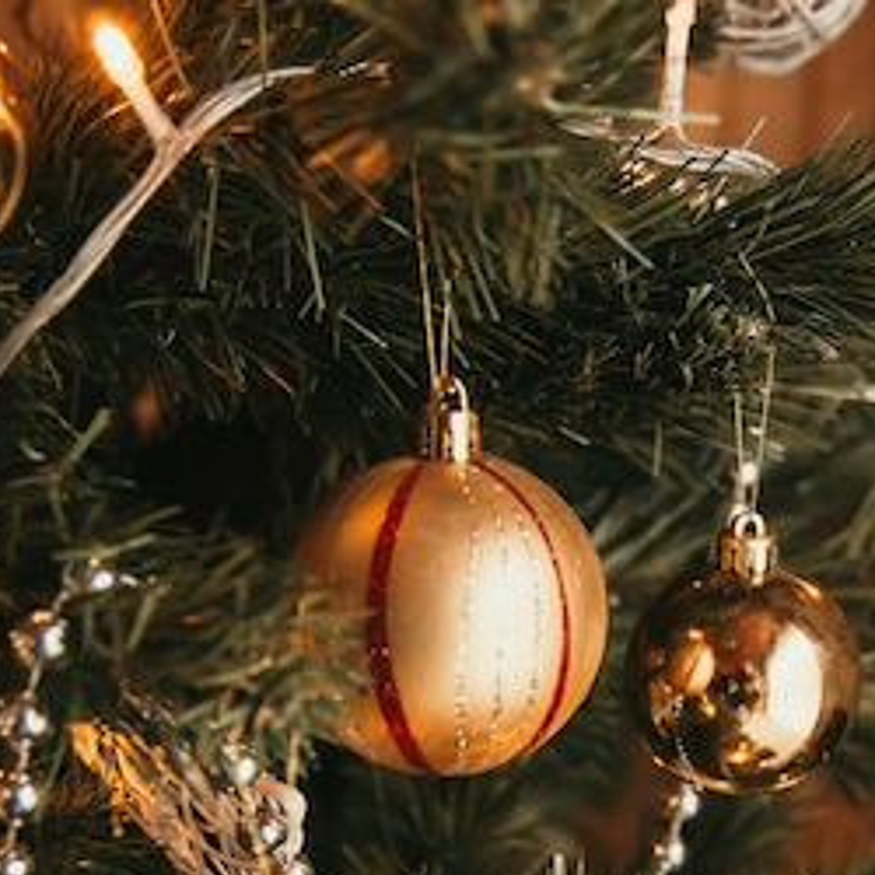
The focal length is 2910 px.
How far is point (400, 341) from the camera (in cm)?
73.2
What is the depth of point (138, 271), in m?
0.715
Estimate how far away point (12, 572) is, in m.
0.678
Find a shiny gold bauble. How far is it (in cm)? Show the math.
Location: (460, 600)
Endpoints: (435, 386), (481, 771)
Apparent size = √((481 - 435)² + (771 - 386)²) = 388 px
Real size ≈ 9.3 cm
Distance = focal length · real size / apparent size = 2910 · 9.3 / 388 = 69.8 cm
